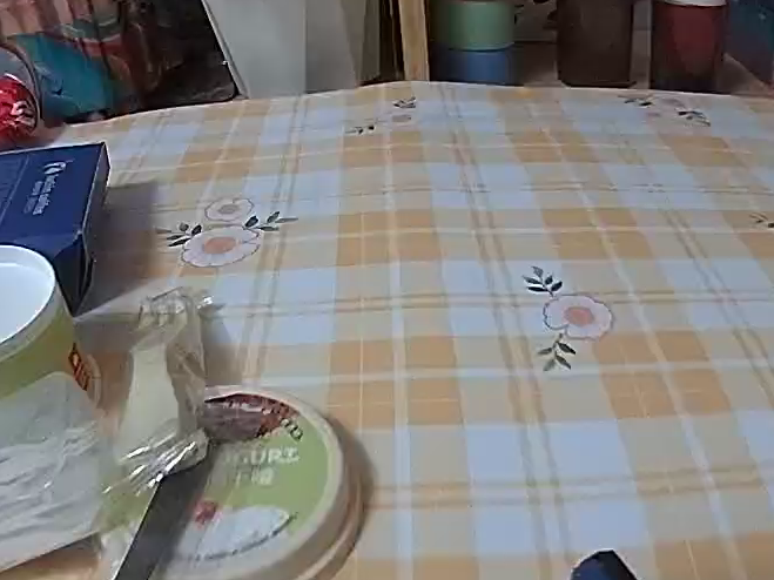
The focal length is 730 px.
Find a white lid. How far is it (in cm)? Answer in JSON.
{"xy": [276, 519], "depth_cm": 20.5}
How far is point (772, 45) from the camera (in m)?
0.506
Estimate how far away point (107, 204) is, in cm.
41.8
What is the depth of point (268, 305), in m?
0.315
